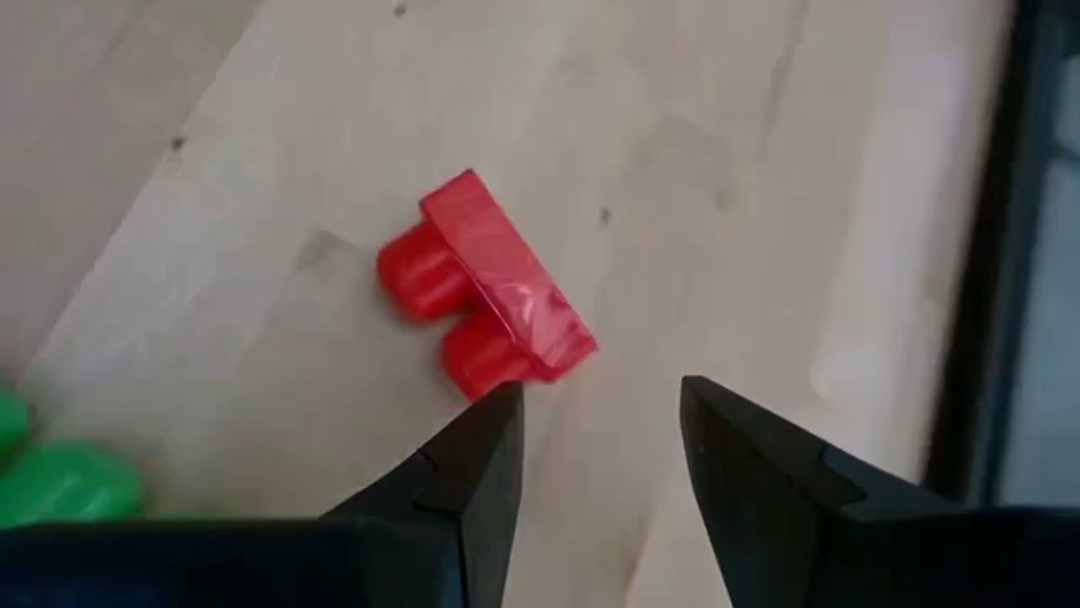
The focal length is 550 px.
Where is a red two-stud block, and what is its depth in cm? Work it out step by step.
Location: (459, 267)
Edge pixels: (422, 219), (537, 378)
Span in pixels = √((537 - 422)² + (378 - 219)²) = 196 px
True span ≈ 5.6 cm
Distance from the camera = focal length × true span / span in pixels = 550 × 5.6 / 196 = 15.7 cm
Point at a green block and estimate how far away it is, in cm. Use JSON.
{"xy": [70, 483], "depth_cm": 12.2}
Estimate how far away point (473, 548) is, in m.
0.07
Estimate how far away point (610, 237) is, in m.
0.20
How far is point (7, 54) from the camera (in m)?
0.15
